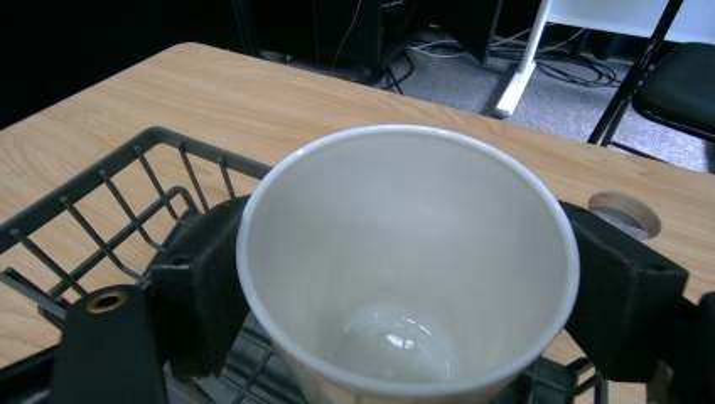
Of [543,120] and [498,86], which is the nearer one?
[543,120]

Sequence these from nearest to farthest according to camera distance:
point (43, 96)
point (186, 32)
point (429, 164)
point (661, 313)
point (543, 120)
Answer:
point (661, 313)
point (429, 164)
point (43, 96)
point (186, 32)
point (543, 120)

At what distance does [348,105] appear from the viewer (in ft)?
1.290

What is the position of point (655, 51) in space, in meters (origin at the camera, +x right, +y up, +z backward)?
(0.612, 0.309, -0.747)

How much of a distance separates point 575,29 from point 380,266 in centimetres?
202.3

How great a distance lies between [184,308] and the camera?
0.066 metres

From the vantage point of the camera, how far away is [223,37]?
54.64 inches

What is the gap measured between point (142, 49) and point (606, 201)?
133.9 cm

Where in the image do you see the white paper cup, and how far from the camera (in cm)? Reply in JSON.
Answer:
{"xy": [405, 253], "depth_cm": 12.5}

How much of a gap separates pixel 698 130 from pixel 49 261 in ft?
3.140

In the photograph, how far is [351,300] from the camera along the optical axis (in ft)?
0.448

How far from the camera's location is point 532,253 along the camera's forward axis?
84 mm

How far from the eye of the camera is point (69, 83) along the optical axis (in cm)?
103.6

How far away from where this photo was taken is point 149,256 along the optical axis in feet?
0.841

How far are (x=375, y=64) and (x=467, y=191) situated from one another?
1501mm

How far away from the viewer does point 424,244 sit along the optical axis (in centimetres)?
11.9

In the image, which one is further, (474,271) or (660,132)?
(660,132)

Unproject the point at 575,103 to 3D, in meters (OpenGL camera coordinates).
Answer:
(0.887, 0.398, -1.475)
